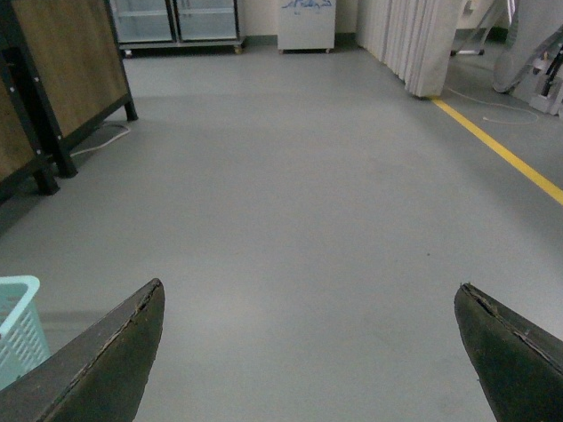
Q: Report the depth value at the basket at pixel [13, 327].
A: The camera is 52.0 centimetres from the basket at pixel [13, 327].
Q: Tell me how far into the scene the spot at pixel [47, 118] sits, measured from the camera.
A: Roughly 118.4 centimetres.
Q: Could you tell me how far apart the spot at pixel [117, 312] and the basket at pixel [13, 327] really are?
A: My estimate is 58.8 centimetres.
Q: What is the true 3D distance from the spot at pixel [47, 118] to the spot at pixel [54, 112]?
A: Roughly 4.6 centimetres.
